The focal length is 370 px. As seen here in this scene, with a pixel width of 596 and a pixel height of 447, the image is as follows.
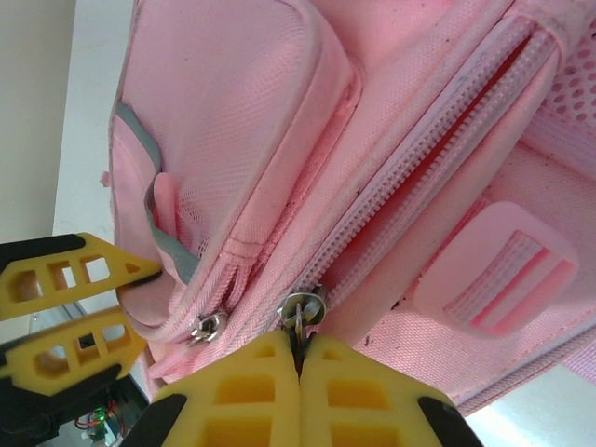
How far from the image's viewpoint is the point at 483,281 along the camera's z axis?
0.13m

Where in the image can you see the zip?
[420, 167]

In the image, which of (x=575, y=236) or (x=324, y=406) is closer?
(x=324, y=406)

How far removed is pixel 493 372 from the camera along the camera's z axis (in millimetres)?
142

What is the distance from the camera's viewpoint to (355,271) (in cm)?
11.1

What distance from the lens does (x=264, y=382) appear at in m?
0.07

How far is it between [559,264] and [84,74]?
1.871 ft

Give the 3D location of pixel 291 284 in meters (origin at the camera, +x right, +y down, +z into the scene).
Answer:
(-0.001, 0.018, 0.106)

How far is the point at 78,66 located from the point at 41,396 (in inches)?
20.15

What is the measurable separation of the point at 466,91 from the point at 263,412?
0.09 meters

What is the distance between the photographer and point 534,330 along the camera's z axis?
132mm

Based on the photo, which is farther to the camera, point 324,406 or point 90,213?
point 90,213

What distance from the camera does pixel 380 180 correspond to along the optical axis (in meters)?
0.10

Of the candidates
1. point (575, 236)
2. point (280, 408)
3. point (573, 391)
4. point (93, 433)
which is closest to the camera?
point (280, 408)

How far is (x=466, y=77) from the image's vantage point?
0.322 ft

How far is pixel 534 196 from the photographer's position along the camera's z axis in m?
0.13

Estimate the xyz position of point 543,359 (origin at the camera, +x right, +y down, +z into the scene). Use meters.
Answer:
(0.091, 0.050, 0.133)

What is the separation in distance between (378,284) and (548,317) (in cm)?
6.4
